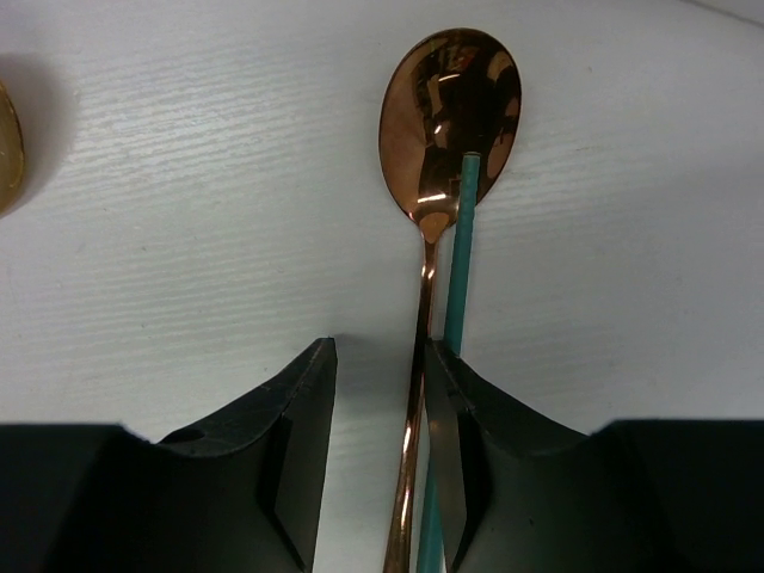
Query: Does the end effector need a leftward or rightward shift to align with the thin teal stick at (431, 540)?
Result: right
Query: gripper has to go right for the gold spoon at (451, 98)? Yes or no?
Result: yes
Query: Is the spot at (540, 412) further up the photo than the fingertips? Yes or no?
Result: no
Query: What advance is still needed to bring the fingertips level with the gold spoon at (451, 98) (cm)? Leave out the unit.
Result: 4.9
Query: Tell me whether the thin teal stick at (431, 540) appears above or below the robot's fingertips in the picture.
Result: below
